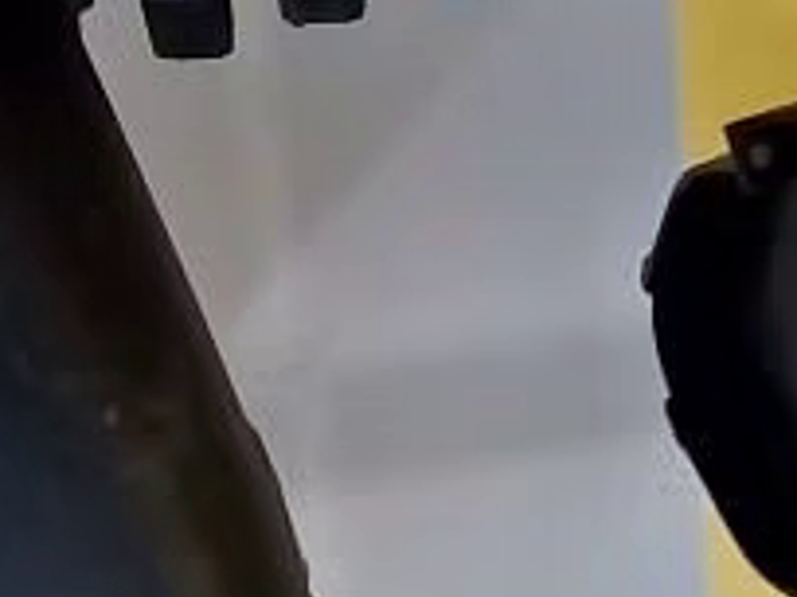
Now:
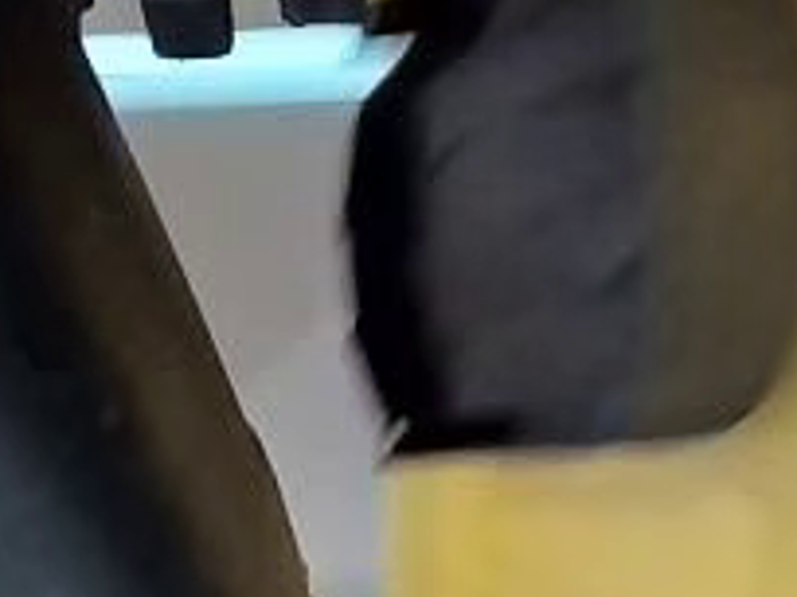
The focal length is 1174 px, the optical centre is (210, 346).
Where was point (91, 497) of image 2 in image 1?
on the gripper
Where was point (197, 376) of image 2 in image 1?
on the gripper
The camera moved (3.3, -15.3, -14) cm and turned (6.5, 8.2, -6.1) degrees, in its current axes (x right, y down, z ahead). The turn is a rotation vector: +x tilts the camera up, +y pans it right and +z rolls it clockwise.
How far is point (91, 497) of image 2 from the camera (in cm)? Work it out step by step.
Match in image 1: it moves with the camera, so can't triangulate
Depth ≈ 6.3 cm
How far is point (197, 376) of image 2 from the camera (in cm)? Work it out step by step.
Match in image 1: it moves with the camera, so can't triangulate
Depth ≈ 6.9 cm
